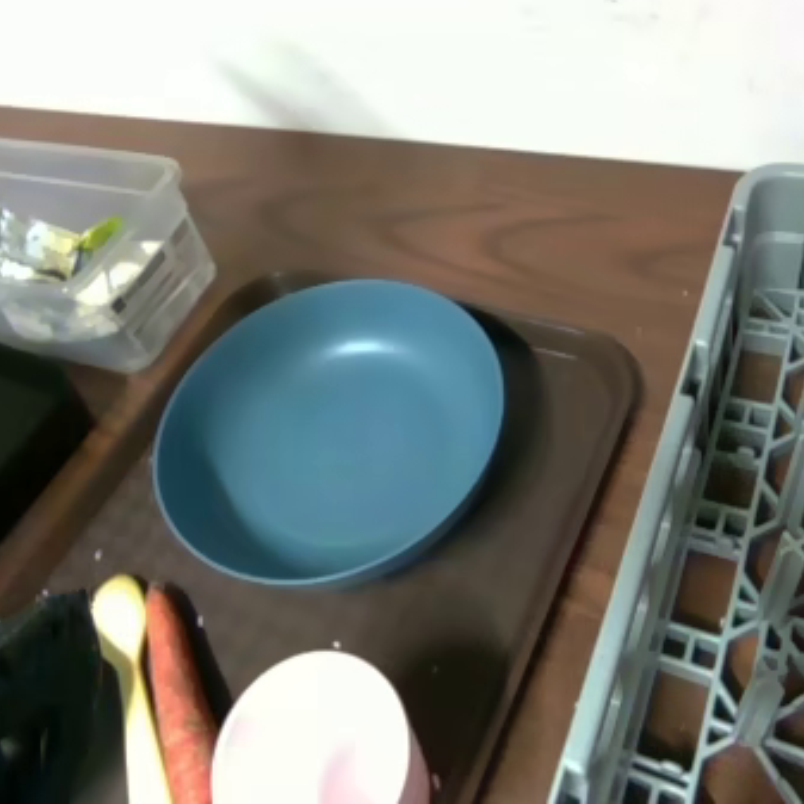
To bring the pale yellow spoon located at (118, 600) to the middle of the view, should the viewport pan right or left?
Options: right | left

left

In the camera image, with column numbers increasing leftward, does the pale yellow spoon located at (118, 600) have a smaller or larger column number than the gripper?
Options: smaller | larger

larger

